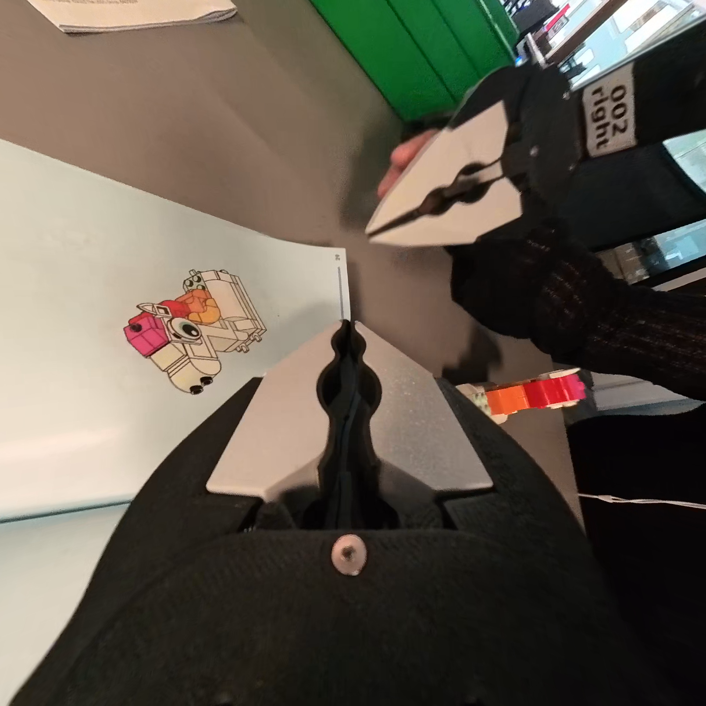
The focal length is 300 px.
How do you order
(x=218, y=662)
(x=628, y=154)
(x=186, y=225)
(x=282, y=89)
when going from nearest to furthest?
(x=218, y=662), (x=186, y=225), (x=282, y=89), (x=628, y=154)

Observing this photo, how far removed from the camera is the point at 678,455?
0.287m

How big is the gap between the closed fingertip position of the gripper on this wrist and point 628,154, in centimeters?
113.3

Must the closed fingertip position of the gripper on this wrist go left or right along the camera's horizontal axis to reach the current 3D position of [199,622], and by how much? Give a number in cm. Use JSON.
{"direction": "left", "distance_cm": 2.2}

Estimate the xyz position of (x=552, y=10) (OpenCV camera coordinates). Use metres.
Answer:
(0.990, -1.704, 1.472)

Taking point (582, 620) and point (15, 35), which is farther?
point (15, 35)

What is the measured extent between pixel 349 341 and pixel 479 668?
0.115 m

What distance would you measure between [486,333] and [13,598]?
315 mm

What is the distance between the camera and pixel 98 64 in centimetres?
13.3

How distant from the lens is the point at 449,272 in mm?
282

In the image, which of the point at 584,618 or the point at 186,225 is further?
the point at 186,225

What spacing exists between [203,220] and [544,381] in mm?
219

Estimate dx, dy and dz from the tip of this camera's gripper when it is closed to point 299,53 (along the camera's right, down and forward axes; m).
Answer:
(-0.043, -0.227, 0.087)

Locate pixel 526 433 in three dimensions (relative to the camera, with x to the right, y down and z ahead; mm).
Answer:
(160, 74, 273)

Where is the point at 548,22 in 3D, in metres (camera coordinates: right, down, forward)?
(2.786, -4.701, 4.215)

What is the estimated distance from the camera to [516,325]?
0.998 feet

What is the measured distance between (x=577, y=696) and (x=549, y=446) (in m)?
0.309

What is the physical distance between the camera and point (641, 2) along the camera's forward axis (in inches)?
168.15

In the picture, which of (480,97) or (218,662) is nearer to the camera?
(218,662)

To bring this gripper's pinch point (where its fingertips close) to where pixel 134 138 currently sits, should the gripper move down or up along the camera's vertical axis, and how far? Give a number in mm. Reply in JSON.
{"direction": "up", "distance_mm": 81}

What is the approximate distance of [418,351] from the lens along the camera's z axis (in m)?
0.212

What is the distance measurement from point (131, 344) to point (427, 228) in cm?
14.4

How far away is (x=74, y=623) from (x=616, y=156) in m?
1.253

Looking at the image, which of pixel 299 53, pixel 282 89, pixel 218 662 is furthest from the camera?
pixel 299 53

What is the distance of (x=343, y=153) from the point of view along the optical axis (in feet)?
0.763

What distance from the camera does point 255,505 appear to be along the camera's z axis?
0.203 feet

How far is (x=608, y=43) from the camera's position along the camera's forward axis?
13.999 feet
